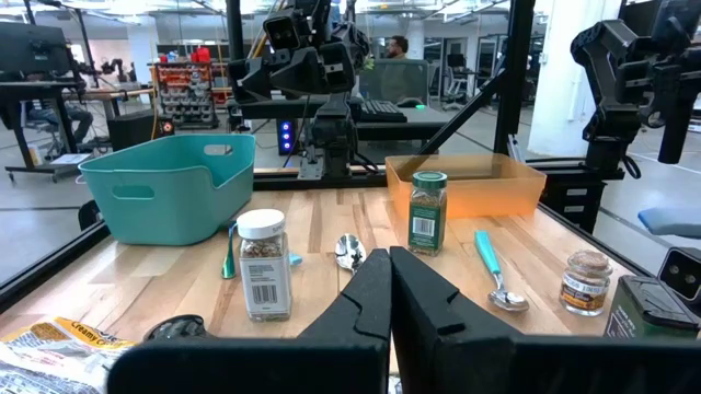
Input: Relative to the teal handle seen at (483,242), which way is the spice jar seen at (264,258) in the photo: right or left?
Output: left
Input: Quick check: is the spice jar more than 8.4 centimeters wide?
Output: nope
